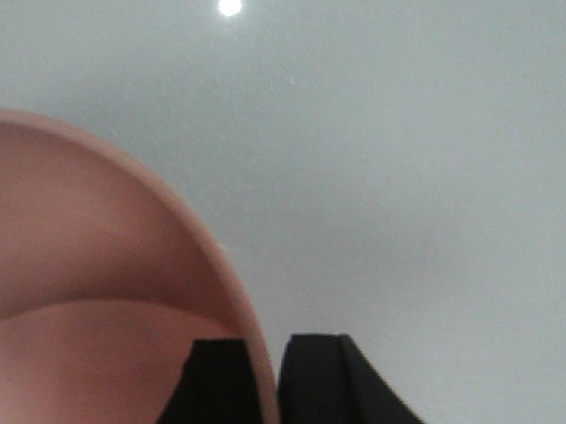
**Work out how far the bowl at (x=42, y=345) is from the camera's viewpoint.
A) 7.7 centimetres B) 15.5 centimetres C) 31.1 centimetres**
B) 15.5 centimetres

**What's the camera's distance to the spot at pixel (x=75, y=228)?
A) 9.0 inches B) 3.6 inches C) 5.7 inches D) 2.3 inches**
C) 5.7 inches

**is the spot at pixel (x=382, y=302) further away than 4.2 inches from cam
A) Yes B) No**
A) Yes

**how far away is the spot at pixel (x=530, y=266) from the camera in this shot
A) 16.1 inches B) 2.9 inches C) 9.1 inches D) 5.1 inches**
C) 9.1 inches

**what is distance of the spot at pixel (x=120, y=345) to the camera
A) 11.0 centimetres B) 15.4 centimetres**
B) 15.4 centimetres

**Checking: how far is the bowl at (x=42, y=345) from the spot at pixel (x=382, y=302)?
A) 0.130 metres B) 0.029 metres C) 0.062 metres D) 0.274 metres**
A) 0.130 metres

